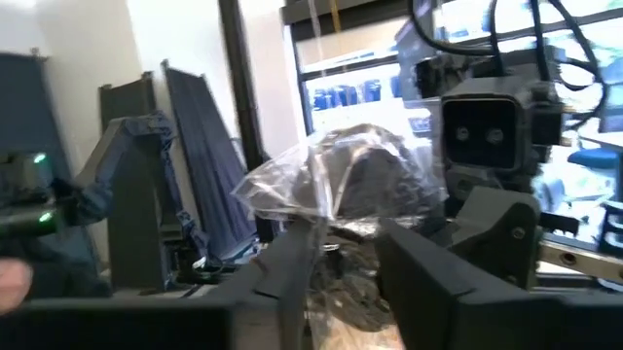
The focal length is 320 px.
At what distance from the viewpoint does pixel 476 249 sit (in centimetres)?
13.9

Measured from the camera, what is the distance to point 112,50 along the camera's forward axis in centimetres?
251.0

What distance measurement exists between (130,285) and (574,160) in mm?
4045

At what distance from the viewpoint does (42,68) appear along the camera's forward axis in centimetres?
226.1

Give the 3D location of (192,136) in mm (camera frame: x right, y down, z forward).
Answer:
(-1108, -342, 2771)

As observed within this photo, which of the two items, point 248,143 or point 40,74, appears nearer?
point 248,143

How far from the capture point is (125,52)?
2507mm

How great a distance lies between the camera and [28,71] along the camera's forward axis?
7.137ft

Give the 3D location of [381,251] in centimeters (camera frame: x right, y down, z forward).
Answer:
(2.0, 2.4, 9.8)

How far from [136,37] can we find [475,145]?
296.5 cm

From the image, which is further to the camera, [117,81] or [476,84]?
[117,81]

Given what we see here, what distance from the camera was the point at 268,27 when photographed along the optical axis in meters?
3.332

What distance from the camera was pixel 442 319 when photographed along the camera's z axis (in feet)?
0.206

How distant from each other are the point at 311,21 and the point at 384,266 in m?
3.641

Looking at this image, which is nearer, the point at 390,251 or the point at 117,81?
the point at 390,251

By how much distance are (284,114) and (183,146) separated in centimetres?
123.3

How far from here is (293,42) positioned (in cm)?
342.4

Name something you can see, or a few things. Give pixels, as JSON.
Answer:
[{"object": "packet", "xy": [341, 185]}]
